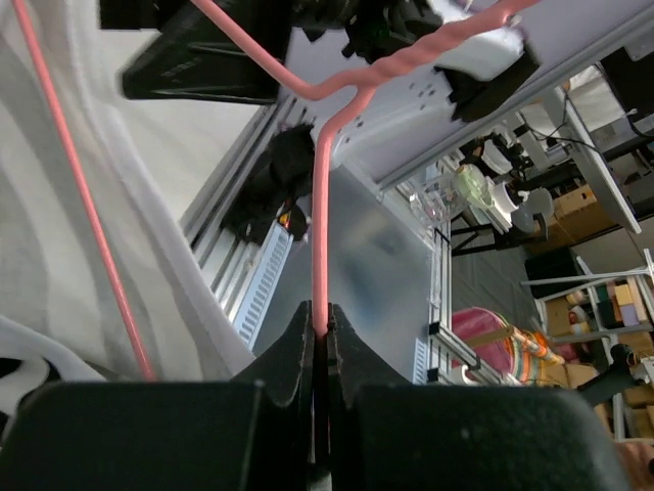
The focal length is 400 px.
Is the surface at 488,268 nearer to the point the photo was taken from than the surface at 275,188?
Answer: No
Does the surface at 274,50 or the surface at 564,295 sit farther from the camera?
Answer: The surface at 564,295
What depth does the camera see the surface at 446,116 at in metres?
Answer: Around 0.54 m
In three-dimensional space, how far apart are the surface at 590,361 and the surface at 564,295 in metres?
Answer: Around 0.71 m
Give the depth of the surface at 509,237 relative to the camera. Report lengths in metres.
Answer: Around 1.73 m
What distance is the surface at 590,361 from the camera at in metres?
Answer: Around 3.98 m
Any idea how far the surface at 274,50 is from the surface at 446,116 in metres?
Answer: Around 0.39 m
